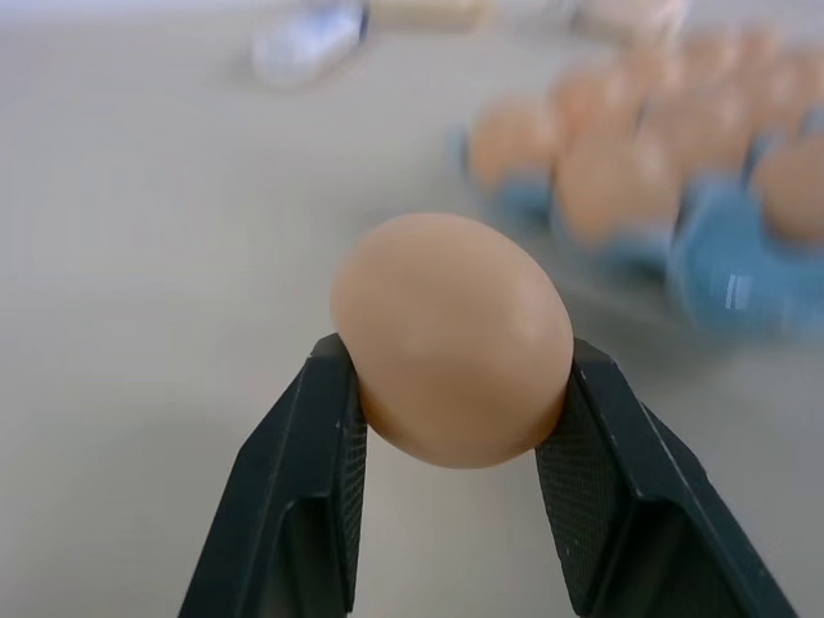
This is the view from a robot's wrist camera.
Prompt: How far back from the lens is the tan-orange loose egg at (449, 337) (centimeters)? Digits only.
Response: 7.5

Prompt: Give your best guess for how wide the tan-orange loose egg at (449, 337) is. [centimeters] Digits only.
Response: 3.5

